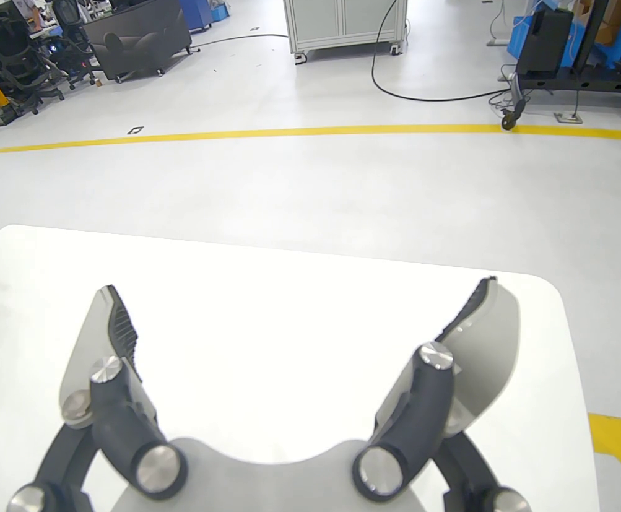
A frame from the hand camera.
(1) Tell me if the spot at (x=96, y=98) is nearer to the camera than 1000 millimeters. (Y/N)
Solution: N
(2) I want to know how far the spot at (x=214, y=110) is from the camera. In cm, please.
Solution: The spot at (x=214, y=110) sits about 214.7 centimeters away.
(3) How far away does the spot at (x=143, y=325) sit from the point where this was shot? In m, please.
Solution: It's roughly 0.378 meters from the lens.
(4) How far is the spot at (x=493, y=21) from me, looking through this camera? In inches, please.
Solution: Close to 111.5 inches.
